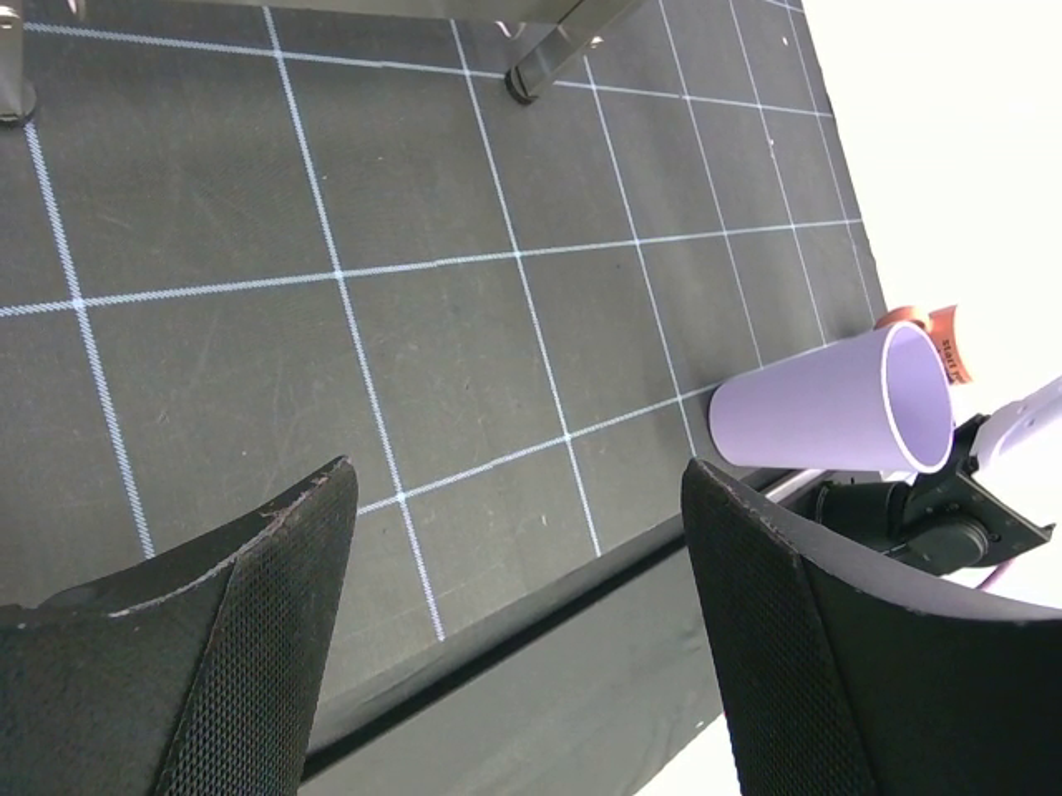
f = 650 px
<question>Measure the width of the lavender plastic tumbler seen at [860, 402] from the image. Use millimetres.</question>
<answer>About 74 millimetres across.</answer>
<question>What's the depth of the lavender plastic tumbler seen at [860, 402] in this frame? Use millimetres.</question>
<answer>It's roughly 355 millimetres from the lens.</answer>
